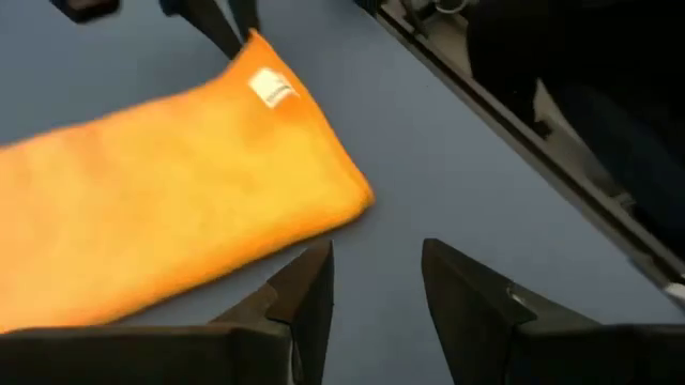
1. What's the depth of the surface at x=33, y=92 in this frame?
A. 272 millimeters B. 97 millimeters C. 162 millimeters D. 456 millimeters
A
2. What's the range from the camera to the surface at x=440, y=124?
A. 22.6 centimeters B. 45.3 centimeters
A
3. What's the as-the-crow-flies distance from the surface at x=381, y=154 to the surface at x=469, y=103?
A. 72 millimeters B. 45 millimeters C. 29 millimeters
A
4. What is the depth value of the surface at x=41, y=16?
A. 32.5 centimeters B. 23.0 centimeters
A
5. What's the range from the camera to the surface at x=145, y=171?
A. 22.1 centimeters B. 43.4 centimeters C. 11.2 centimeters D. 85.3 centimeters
A
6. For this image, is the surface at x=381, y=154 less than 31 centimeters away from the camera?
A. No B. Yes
B
